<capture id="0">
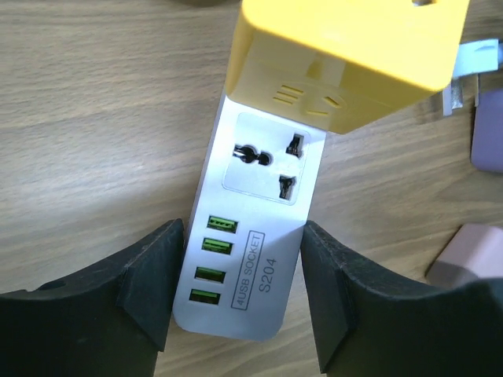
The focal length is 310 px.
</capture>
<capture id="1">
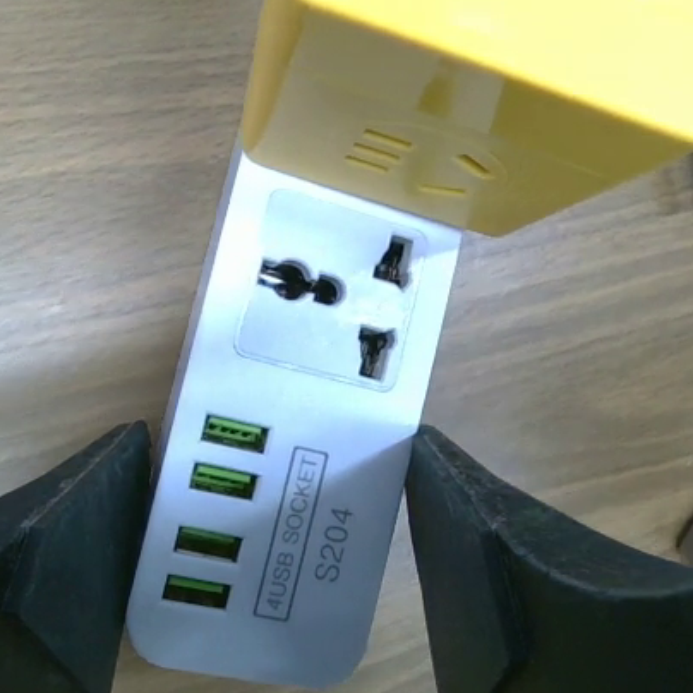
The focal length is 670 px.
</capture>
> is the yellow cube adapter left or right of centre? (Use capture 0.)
Right
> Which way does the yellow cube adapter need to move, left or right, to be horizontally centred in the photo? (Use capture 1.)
Left
